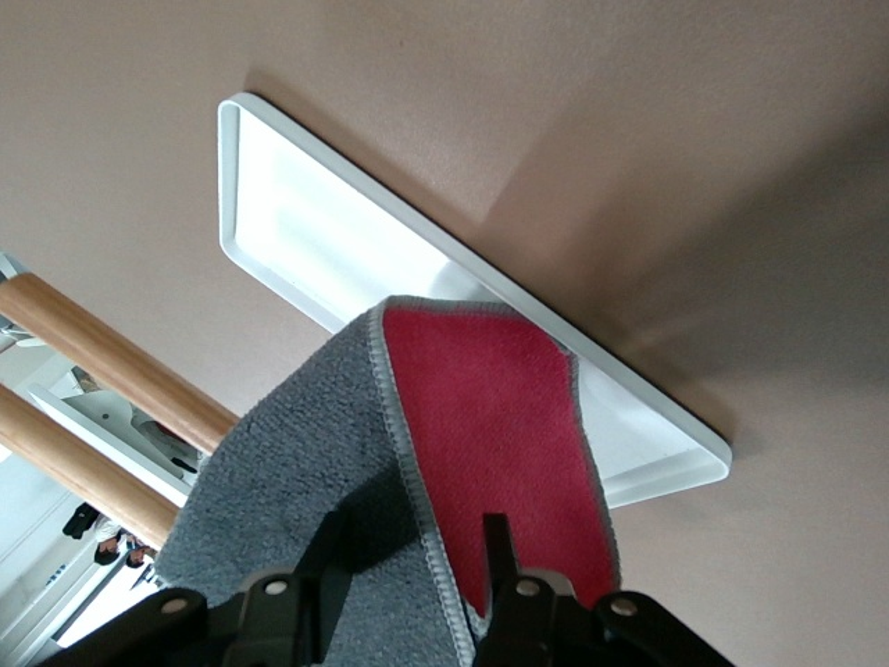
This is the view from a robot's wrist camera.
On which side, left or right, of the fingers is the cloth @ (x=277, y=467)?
Hmm, left.
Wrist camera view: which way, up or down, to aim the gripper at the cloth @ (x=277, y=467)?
In the picture, up.
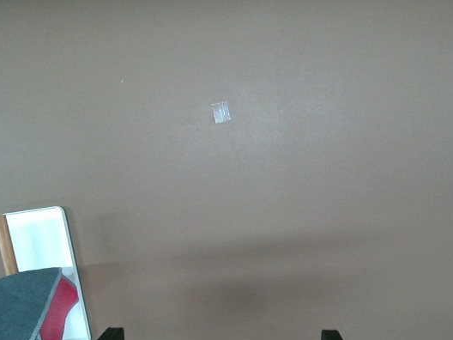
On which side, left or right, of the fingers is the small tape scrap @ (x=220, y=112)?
Hmm, left.
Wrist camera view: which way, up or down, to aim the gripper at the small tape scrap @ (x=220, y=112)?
In the picture, up.
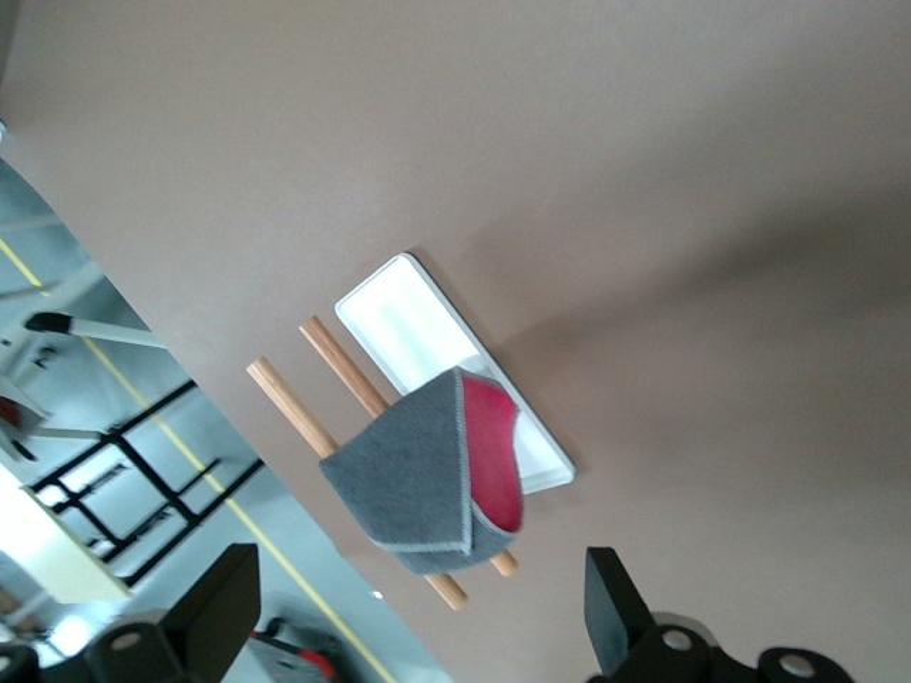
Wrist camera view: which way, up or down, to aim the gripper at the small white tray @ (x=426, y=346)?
In the picture, up.
